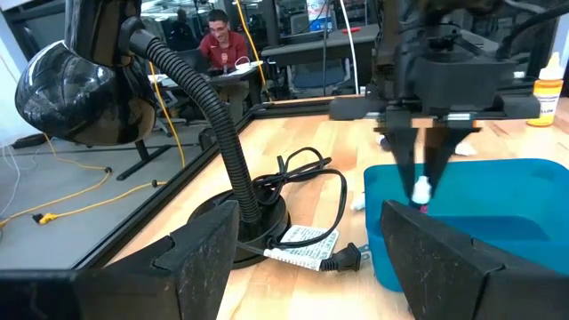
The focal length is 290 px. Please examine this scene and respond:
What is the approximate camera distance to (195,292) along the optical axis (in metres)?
0.07

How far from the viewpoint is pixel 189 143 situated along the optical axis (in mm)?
3439

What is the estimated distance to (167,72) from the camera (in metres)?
0.26

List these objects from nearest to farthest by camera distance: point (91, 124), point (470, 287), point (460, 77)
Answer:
point (470, 287) < point (460, 77) < point (91, 124)

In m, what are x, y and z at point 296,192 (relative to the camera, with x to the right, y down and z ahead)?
(0.014, 0.044, 0.433)

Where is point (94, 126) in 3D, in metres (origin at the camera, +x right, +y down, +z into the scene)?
(-0.193, -0.036, 0.286)

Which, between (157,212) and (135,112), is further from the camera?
(157,212)

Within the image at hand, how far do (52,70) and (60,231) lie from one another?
2.48m

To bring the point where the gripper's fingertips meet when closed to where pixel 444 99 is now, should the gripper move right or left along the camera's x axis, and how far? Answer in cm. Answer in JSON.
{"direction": "right", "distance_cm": 10.7}

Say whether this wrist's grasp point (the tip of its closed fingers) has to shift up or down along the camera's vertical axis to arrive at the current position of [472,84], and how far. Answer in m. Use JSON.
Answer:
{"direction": "up", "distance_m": 0.075}

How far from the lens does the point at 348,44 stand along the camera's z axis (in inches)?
39.11

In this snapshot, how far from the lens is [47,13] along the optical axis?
306.2 centimetres

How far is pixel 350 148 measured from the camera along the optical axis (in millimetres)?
539

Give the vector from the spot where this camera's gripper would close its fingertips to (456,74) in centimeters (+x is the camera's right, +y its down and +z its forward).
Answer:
(11.0, -8.2, 9.3)

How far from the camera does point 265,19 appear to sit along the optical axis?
108.2 centimetres

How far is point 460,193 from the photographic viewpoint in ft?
1.07

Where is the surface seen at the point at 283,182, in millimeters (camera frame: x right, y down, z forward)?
(-5, 27, 391)

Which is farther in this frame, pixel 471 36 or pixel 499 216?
pixel 499 216

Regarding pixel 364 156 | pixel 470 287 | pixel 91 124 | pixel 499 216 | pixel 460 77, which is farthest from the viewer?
pixel 364 156

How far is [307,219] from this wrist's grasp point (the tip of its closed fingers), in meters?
0.27

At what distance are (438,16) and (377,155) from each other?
289 mm

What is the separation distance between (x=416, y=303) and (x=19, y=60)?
4981mm

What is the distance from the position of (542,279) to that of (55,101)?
13.54 inches

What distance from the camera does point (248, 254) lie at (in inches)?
12.19

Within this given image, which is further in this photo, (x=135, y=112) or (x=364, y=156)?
(x=364, y=156)

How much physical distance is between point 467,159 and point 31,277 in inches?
20.17

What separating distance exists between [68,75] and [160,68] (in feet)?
0.28
